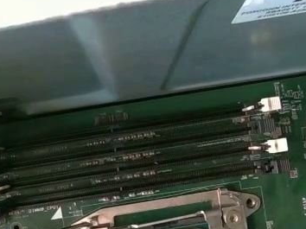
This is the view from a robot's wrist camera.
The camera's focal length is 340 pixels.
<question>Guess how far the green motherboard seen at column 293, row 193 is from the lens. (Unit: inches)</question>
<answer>7.2 in, roughly.</answer>
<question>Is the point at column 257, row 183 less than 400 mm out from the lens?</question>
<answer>Yes.</answer>
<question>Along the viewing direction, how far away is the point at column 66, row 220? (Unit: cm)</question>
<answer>Depth: 17.6 cm.</answer>
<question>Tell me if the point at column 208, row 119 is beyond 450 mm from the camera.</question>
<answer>No.</answer>
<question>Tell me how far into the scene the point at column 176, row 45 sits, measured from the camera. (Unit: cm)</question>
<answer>The camera is 9.7 cm from the point at column 176, row 45.</answer>
